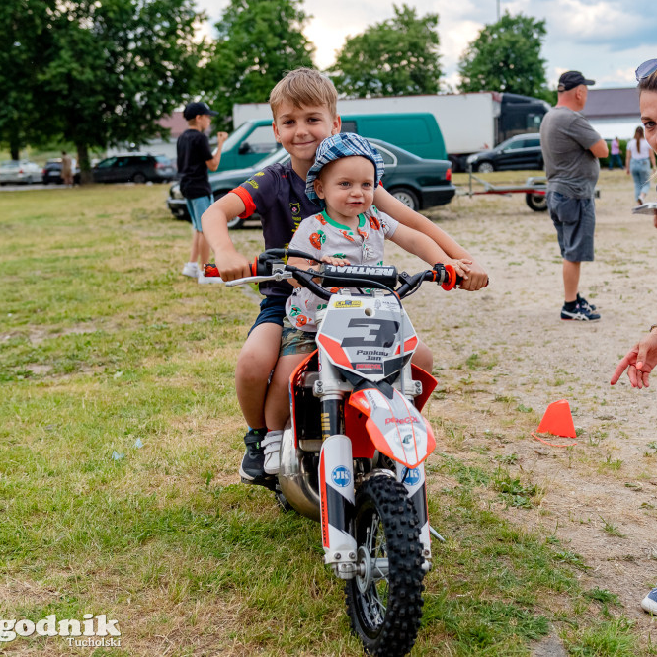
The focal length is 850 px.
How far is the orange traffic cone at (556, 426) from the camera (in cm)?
517.6
